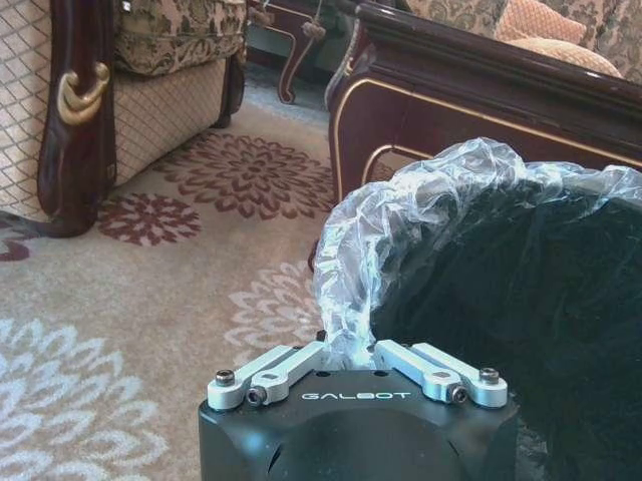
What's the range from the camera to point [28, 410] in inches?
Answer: Its depth is about 18.7 inches.
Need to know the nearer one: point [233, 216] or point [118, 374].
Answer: I'd say point [118, 374].
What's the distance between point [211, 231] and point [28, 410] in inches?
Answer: About 19.1 inches apart.
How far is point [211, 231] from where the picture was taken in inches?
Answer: Its depth is about 34.9 inches.
